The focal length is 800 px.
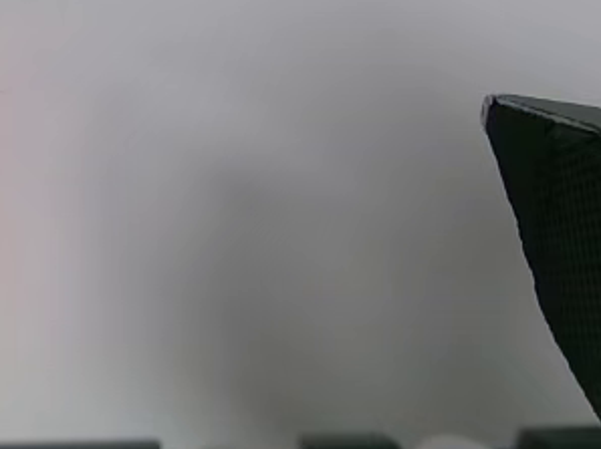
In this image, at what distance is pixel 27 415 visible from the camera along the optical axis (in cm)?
16.2

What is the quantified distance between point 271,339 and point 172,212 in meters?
0.038

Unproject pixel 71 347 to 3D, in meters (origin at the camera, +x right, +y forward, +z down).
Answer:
(-0.049, 0.170, 0.026)

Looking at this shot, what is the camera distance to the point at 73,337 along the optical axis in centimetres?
17.1

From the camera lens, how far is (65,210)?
0.605 ft

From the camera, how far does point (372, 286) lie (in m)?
0.177

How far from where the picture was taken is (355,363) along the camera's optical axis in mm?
170

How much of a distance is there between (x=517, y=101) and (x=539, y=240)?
0.017 meters

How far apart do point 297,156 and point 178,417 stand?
0.066 m

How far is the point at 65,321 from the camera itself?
173mm

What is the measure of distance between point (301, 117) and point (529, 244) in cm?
10.6

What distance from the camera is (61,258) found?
0.179m

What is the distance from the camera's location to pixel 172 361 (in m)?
0.170

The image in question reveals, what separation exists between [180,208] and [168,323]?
0.028 metres

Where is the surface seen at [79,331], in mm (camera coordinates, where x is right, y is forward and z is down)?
(-48, 172, 23)

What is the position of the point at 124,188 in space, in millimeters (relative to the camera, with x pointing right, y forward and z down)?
(-42, 188, -9)

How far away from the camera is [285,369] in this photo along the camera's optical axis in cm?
17.0
